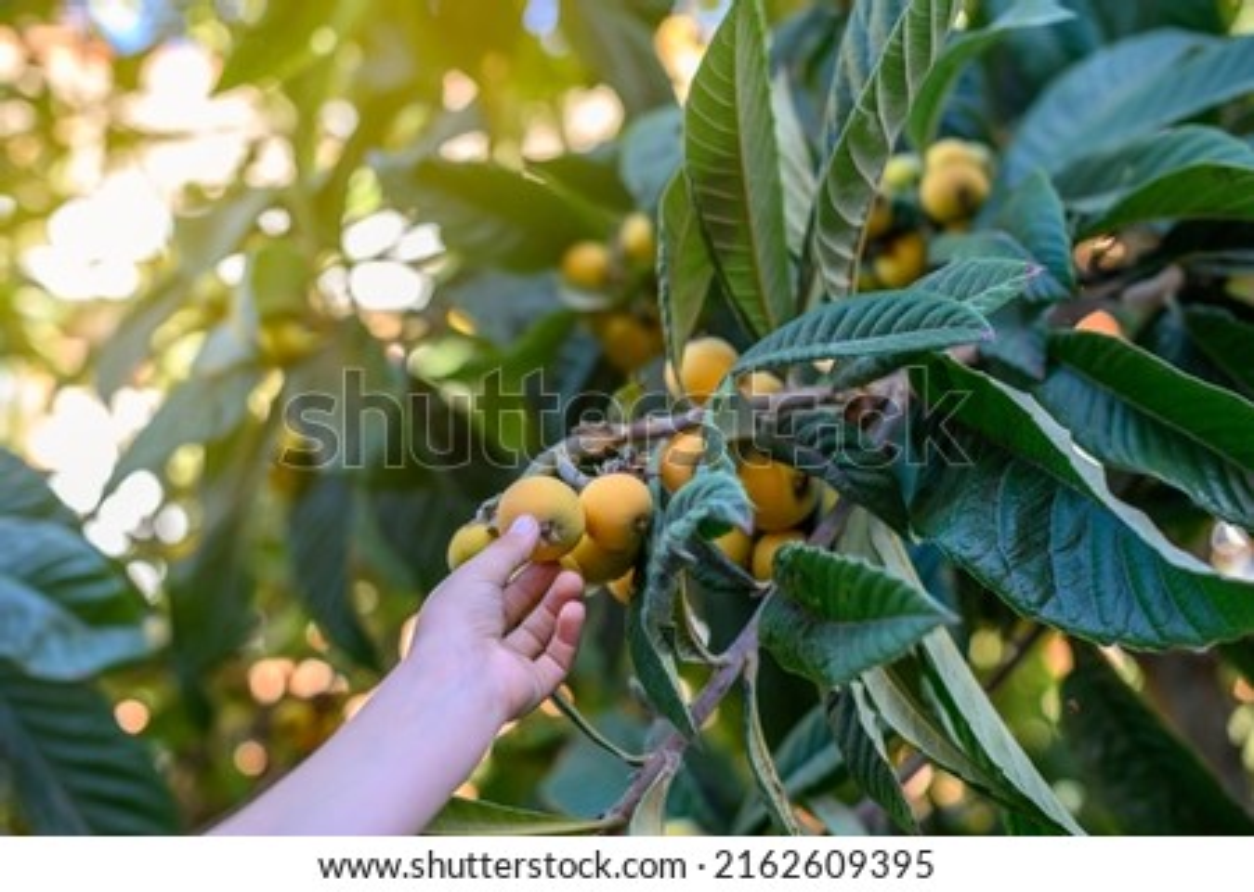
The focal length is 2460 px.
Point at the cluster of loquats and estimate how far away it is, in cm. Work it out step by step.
Location: (753, 466)
Endpoints: (686, 347), (770, 575)
Span in the image = sqrt((770 - 686)^2 + (575 - 347)^2) = 243 px
Actual span ≈ 11.1 cm
Depth = focal length * actual span / span in the image = 2460 * 11.1 / 243 = 112.4 cm
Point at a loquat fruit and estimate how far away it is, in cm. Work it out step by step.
Location: (544, 511)
Endpoints: (511, 483), (578, 542)
Span in the image = sqrt((578 - 511)^2 + (542 - 483)^2) = 89 px
Actual span ≈ 3.7 cm
Depth = focal length * actual span / span in the image = 2460 * 3.7 / 89 = 102.3 cm
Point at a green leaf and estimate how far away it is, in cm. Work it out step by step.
Location: (948, 703)
Endpoints: (845, 533), (1065, 832)
Span in the image = sqrt((1065 - 845)^2 + (832 - 533)^2) = 371 px
Actual span ≈ 15.9 cm
Depth = focal length * actual span / span in the image = 2460 * 15.9 / 371 = 105.4 cm
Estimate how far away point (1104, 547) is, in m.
1.022
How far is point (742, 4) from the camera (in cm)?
110.0
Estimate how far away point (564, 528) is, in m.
1.011
